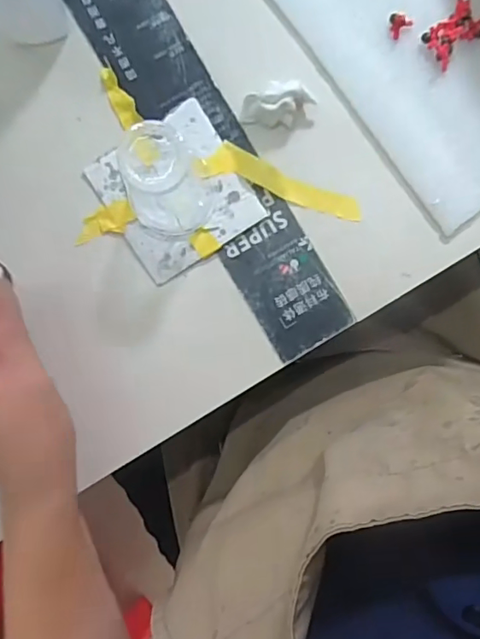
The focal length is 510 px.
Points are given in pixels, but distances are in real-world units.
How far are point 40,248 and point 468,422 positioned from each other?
295 mm

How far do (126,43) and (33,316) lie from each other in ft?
0.637

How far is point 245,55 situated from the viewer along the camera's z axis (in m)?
0.370

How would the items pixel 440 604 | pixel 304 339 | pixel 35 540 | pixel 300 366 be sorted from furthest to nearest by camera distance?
1. pixel 300 366
2. pixel 304 339
3. pixel 35 540
4. pixel 440 604

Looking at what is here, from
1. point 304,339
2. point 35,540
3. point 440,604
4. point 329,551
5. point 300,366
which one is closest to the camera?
point 440,604

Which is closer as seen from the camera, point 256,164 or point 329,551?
point 329,551

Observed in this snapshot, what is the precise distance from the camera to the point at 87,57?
1.240 feet

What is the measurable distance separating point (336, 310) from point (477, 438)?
15.5 centimetres

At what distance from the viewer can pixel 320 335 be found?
0.355 meters

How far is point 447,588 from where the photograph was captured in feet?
0.610

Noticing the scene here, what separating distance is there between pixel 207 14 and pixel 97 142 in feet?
0.373

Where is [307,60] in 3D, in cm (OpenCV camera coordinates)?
(4.8, -17.4, 36.6)

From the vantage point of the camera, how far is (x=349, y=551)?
0.716 feet

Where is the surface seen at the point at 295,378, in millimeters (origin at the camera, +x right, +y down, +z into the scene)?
(51, 54, 455)

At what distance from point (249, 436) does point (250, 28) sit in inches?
12.24

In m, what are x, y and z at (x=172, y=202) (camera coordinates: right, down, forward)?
(-0.042, -0.075, 0.356)

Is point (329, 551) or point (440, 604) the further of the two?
point (329, 551)

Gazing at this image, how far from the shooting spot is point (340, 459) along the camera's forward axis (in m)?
0.248

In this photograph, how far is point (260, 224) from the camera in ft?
1.189

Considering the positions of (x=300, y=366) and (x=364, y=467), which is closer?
(x=364, y=467)

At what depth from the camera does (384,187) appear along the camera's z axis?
0.357m

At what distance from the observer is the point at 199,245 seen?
36.0 centimetres

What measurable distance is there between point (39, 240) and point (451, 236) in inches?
11.08
